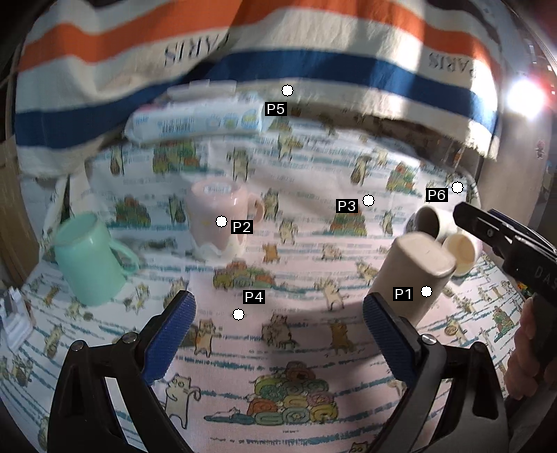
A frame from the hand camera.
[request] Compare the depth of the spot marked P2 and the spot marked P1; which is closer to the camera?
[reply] spot marked P1
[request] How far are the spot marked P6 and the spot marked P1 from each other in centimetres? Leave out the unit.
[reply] 43.3
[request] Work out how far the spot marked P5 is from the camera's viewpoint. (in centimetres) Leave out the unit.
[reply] 31.7
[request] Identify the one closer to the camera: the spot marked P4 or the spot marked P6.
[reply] spot marked P4
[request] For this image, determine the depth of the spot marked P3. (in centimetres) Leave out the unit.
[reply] 36.3
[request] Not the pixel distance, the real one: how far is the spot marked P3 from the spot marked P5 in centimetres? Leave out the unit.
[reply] 24.7
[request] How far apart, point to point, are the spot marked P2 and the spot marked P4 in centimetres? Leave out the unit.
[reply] 10.8
